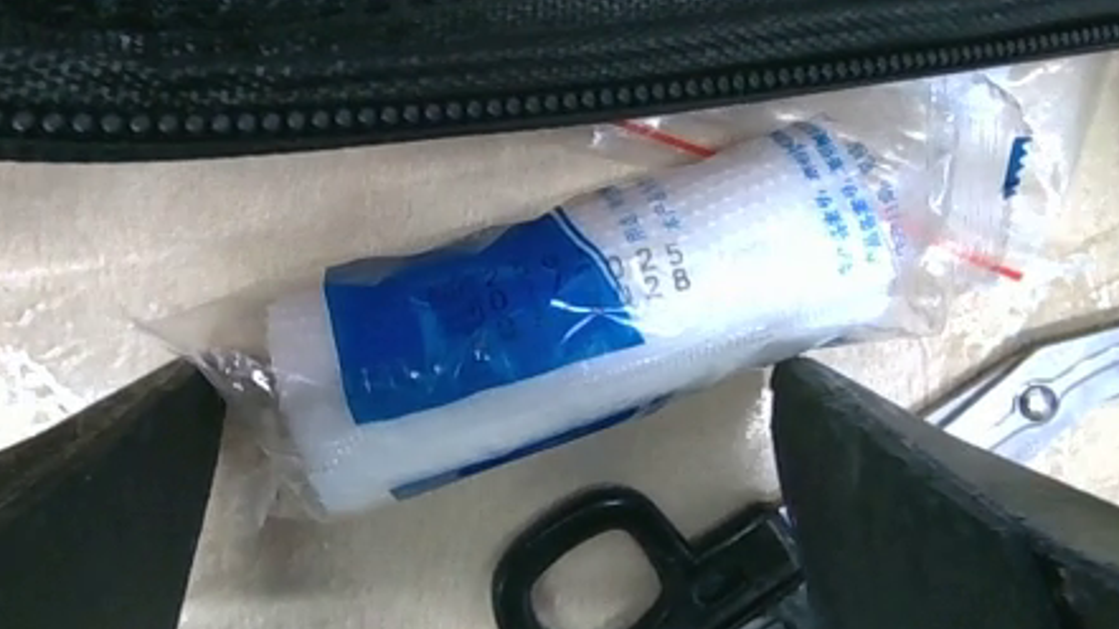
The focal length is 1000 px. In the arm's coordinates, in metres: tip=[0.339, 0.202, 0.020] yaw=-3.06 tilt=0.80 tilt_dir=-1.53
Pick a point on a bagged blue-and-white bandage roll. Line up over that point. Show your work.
Bagged blue-and-white bandage roll: pixel (597, 308)
Spot straight below the gripper: (493, 381)
Gap right in the picture ≈ 0.013 m
Gap up in the picture ≈ 0.014 m
Picture right, in the arm's axes = (cos(yaw), sin(yaw)) = (cos(-3.06), sin(-3.06)) = (-0.997, -0.082)
Picture up, in the arm's axes = (-sin(yaw), cos(yaw)) = (0.082, -0.997)
Move = gap right · picture right + gap up · picture up = 0.013 · (-0.997, -0.082) + 0.014 · (0.082, -0.997) = (-0.012, -0.015) m
Goal = tip + move = (0.339, 0.202) + (-0.012, -0.015) = (0.327, 0.187) m
Distance to move = √((-0.012)² + (-0.015)²) = 0.019 m
Already lined up (within 0.02 m)? 0.019 < 0.02, so yes
